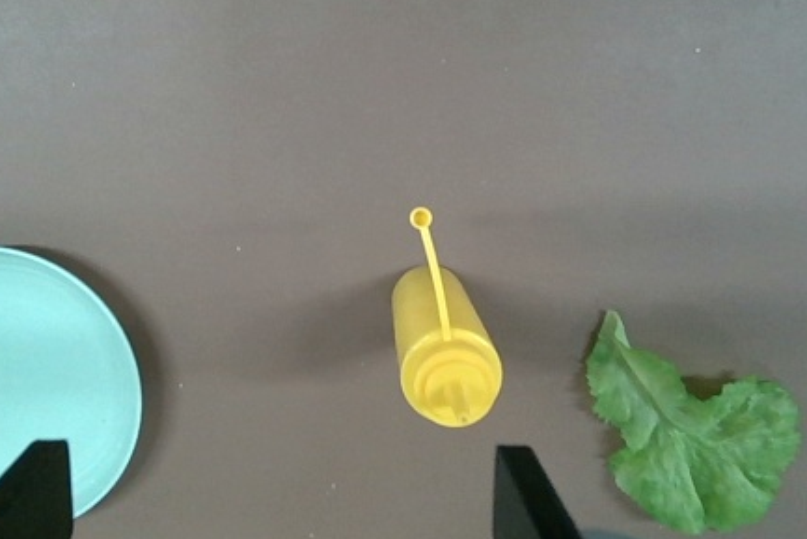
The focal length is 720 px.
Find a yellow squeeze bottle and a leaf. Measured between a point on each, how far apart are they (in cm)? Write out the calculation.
Yellow squeeze bottle: pixel (450, 364), depth ≈ 32.6 cm
Leaf: pixel (701, 465), depth ≈ 47.1 cm
Offset in the image plane ≈ 21.4 cm
Depth offset = 47.1 - 32.6 = 14.5 cm
Distance = sqrt(offset in the image plane^2 + depth offset^2) = sqrt(21.4^2 + 14.5^2) = 25.8 cm
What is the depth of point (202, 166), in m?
0.469
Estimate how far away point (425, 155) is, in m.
0.462
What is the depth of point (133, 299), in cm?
48.2
